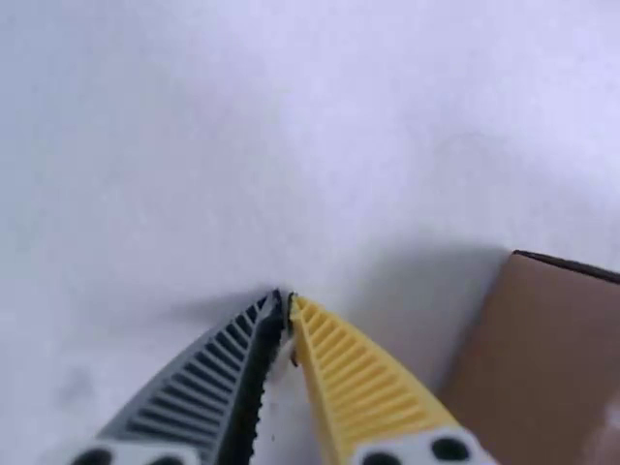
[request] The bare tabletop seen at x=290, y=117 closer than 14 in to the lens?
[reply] yes
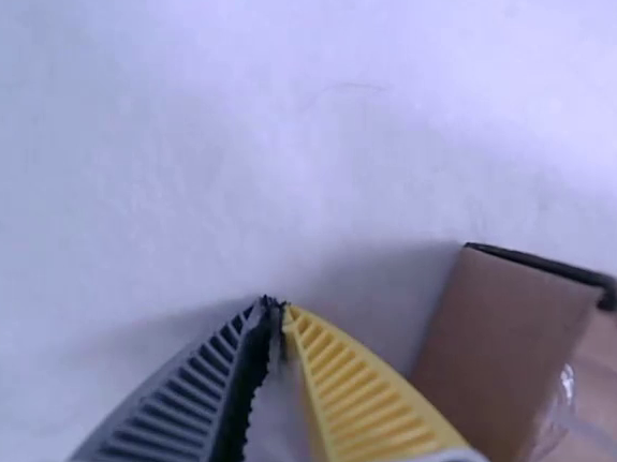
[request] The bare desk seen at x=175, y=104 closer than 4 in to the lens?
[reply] no
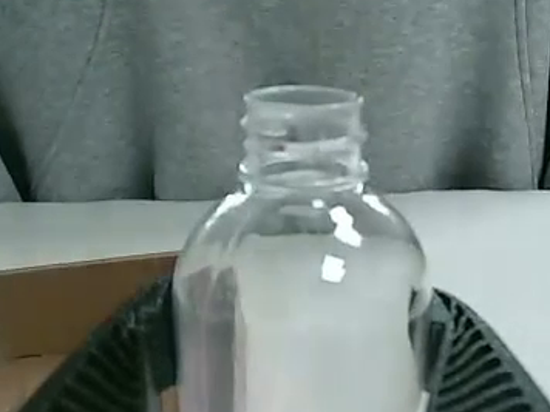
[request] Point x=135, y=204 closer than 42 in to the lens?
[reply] yes
